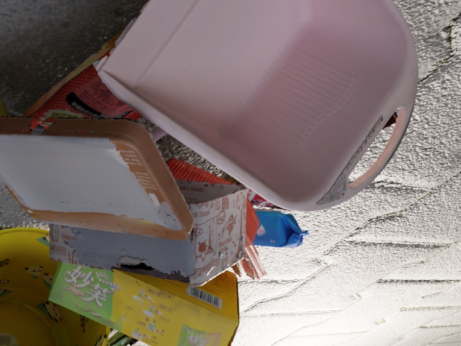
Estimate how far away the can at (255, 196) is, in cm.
77.3
